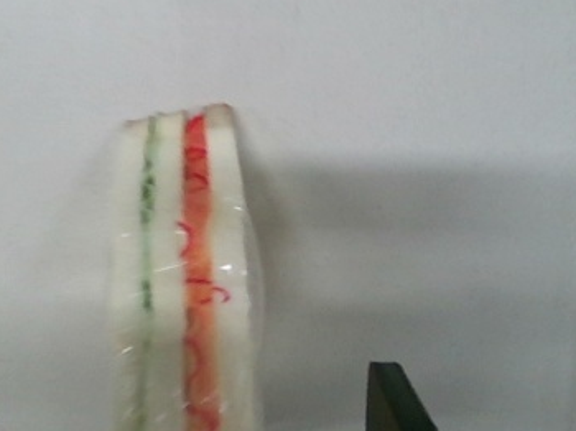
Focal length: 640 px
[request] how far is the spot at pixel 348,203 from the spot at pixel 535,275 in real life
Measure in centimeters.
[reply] 9.0
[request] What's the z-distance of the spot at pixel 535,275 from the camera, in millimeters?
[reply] 294
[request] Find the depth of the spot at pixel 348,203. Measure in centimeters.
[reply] 28.1
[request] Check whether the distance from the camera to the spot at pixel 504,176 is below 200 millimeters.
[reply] No
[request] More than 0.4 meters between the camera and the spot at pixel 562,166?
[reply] No
